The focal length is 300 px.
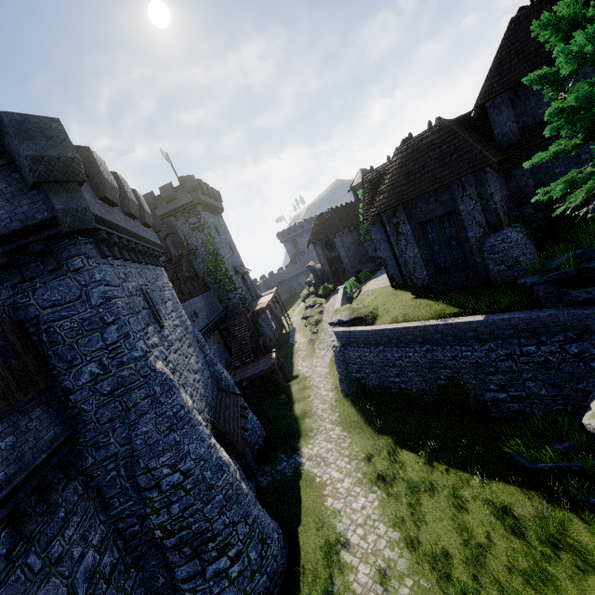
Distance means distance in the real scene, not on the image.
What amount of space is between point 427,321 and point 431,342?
1084 mm

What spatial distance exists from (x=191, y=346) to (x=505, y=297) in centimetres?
1574

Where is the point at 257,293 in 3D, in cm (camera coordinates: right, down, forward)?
(-599, -63, 4512)

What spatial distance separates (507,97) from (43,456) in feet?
76.9

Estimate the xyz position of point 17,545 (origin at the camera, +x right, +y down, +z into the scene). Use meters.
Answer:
(-6.38, 5.64, 6.77)

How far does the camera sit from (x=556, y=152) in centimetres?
916

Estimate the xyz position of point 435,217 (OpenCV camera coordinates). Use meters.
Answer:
(7.77, -4.52, 16.73)

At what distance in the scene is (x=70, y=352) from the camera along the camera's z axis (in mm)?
9227

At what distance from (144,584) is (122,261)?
1131 centimetres

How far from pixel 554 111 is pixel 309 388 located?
21025mm

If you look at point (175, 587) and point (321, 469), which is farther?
point (321, 469)

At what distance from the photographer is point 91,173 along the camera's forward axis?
10578 mm

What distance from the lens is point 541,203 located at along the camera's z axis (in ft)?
50.8

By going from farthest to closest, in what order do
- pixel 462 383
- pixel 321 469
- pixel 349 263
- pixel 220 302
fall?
pixel 349 263 → pixel 220 302 → pixel 321 469 → pixel 462 383

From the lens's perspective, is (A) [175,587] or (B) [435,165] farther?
(B) [435,165]

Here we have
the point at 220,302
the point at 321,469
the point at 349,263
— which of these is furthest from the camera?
the point at 349,263

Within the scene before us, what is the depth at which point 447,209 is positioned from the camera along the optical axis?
52.9 feet

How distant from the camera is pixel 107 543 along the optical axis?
9250 millimetres

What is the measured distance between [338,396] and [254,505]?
1039 centimetres

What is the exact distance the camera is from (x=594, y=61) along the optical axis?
809cm

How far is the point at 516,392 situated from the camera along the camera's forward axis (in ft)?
40.1

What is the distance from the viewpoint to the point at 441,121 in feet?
53.1

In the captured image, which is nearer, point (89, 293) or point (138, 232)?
point (89, 293)
